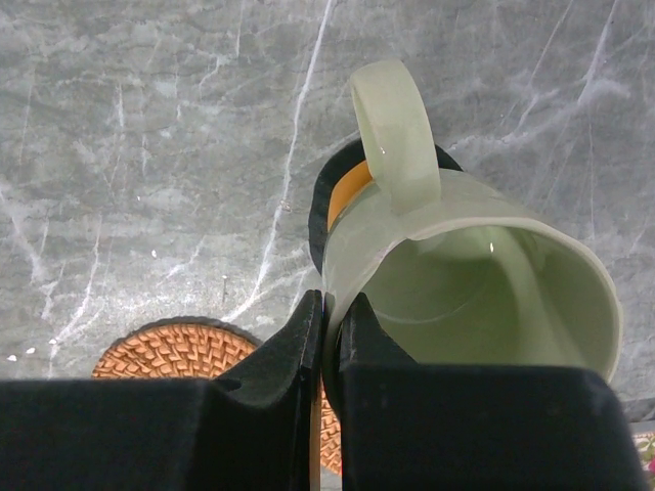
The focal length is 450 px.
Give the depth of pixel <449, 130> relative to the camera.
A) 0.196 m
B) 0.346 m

A) 0.196 m

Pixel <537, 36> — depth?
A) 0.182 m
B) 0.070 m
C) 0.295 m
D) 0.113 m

A) 0.182 m

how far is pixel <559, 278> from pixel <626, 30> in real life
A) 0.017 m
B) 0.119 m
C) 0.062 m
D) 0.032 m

B) 0.119 m

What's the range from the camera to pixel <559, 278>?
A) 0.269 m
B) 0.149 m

B) 0.149 m

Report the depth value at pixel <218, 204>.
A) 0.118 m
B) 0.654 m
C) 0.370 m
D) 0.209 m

D) 0.209 m

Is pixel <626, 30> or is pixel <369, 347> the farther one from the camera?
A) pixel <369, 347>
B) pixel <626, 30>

B) pixel <626, 30>

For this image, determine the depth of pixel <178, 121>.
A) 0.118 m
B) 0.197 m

B) 0.197 m

